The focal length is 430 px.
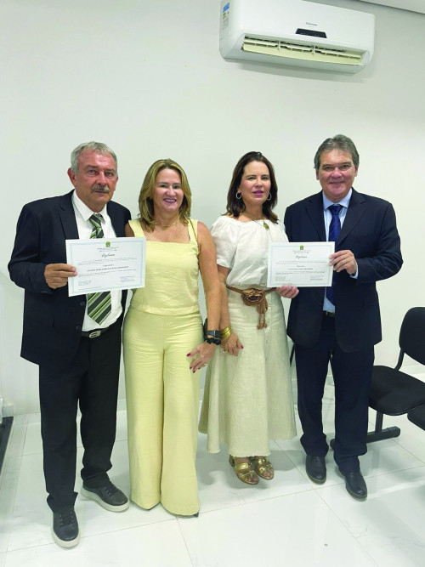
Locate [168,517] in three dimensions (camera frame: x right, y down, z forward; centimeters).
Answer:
(-21, 110, 201)

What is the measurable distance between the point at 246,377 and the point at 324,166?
1107mm

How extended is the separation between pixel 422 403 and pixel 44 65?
281 centimetres

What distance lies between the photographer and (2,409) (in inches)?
110

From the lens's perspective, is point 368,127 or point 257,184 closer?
point 257,184

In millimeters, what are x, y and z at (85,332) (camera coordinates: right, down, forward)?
(-533, 207, 1790)

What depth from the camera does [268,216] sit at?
2207 mm

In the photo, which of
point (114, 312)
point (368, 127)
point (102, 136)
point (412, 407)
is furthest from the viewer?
point (368, 127)

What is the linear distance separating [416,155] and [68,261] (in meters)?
2.93

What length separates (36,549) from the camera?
1821mm

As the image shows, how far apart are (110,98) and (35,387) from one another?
191cm

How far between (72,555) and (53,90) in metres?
2.40

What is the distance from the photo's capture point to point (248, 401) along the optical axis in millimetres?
2170

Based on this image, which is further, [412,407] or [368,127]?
[368,127]

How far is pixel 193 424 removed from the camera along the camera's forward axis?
1.99 metres

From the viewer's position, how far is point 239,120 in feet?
9.38

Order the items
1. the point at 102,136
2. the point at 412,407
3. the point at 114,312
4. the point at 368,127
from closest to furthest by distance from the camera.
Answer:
the point at 114,312, the point at 412,407, the point at 102,136, the point at 368,127

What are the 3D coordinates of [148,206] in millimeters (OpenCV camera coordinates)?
(-289, -344, 1920)

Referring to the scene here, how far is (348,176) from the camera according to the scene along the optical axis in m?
2.04

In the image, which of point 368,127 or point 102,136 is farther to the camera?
point 368,127

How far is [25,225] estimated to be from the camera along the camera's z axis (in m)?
1.65

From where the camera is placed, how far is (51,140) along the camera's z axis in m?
2.53

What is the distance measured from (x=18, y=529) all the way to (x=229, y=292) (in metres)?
1.45
